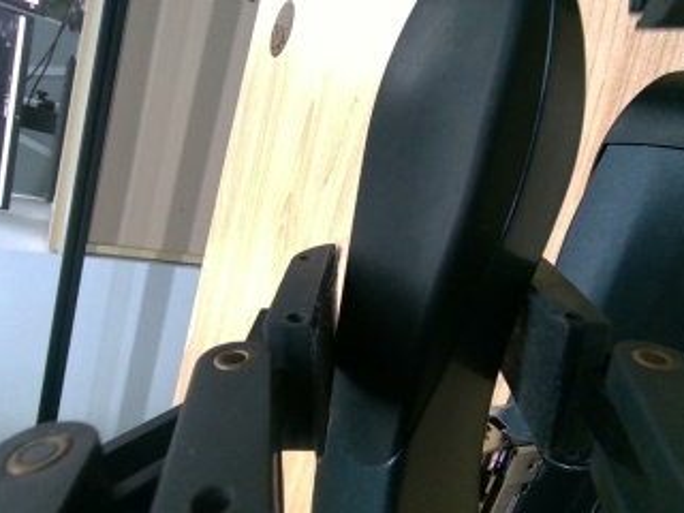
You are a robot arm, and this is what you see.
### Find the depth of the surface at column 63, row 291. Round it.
~41 inches

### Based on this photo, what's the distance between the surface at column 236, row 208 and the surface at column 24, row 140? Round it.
~68 inches

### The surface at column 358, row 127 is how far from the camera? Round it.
~11 inches

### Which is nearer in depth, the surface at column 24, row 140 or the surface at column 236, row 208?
the surface at column 236, row 208

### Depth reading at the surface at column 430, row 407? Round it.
~3 inches

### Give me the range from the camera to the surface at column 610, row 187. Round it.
~5 inches

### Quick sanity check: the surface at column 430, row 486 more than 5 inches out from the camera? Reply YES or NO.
NO

